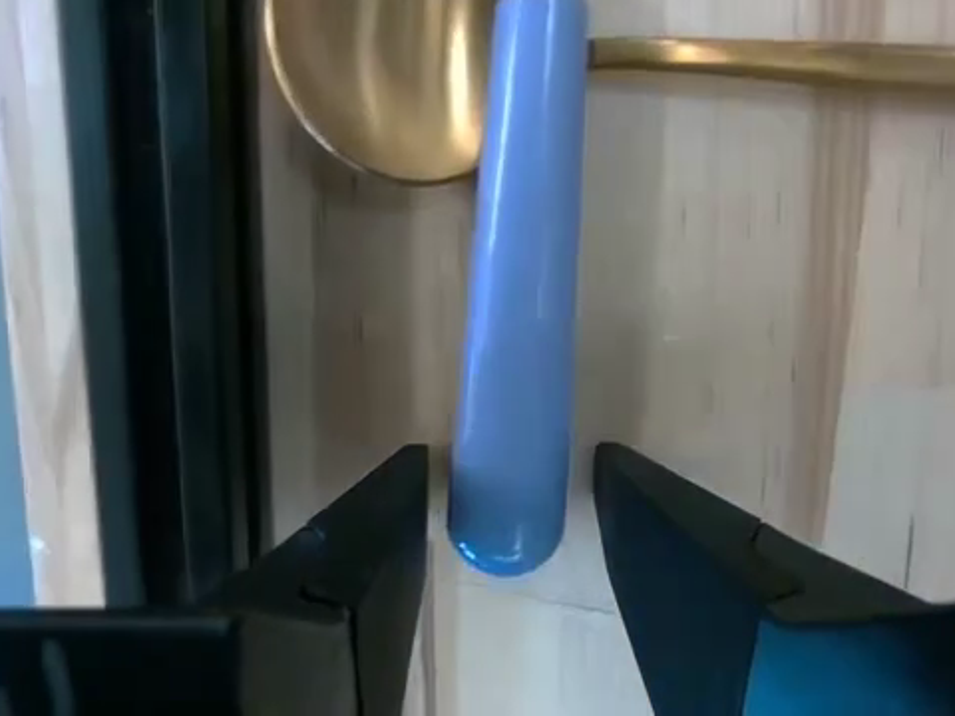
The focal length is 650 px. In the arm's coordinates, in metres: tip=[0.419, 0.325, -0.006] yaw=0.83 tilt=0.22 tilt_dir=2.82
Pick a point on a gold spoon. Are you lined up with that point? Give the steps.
Gold spoon: pixel (379, 90)
Spot straight below the gripper: (519, 475)
Gap right in the image ≈ -0.020 m
Gap up in the image ≈ 0.059 m
Image right, in the arm's axes = (cos(yaw), sin(yaw)) = (cos(0.83), sin(0.83)) = (0.675, 0.738)
Image up, in the arm's axes = (-sin(yaw), cos(yaw)) = (-0.738, 0.675)
Move = gap right × image right + gap up × image up = -0.020 × (0.675, 0.738) + 0.059 × (-0.738, 0.675) = (-0.057, 0.025) m
Goal = tip + move = (0.419, 0.325) + (-0.057, 0.025) = (0.362, 0.350) m
Length of the move = √((-0.057)² + 0.025²) = 0.062 m
Lined up (within 0.02 m)? 0.062 ≥ 0.02, so no
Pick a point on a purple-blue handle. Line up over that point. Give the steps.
Purple-blue handle: pixel (516, 321)
Spot straight below the gripper: (519, 475)
Gap right in the image ≈ -0.001 m
Gap up in the image ≈ 0.028 m
Image right, in the arm's axes = (cos(yaw), sin(yaw)) = (cos(0.83), sin(0.83)) = (0.675, 0.738)
Image up, in the arm's axes = (-sin(yaw), cos(yaw)) = (-0.738, 0.675)
Move = gap right × image right + gap up × image up = -0.001 × (0.675, 0.738) + 0.028 × (-0.738, 0.675) = (-0.021, 0.018) m
Goal = tip + move = (0.419, 0.325) + (-0.021, 0.018) = (0.398, 0.343) m
Length of the move = √((-0.021)² + 0.018²) = 0.028 m
Lined up before the move (within 0.02 m)? 0.028 ≥ 0.02, so no
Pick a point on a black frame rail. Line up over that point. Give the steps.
Black frame rail: pixel (180, 299)
Spot straight below the gripper: (519, 475)
Gap right in the image ≈ -0.048 m
Gap up in the image ≈ 0.030 m
Image right, in the arm's axes = (cos(yaw), sin(yaw)) = (cos(0.83), sin(0.83)) = (0.675, 0.738)
Image up, in the arm's axes = (-sin(yaw), cos(yaw)) = (-0.738, 0.675)
Move = gap right × image right + gap up × image up = -0.048 × (0.675, 0.738) + 0.030 × (-0.738, 0.675) = (-0.055, -0.015) m
Goal = tip + move = (0.419, 0.325) + (-0.055, -0.015) = (0.364, 0.310) m
Length of the move = √((-0.055)² + (-0.015)²) = 0.057 m
Lined up before the move (within 0.02 m)? 0.057 ≥ 0.02, so no
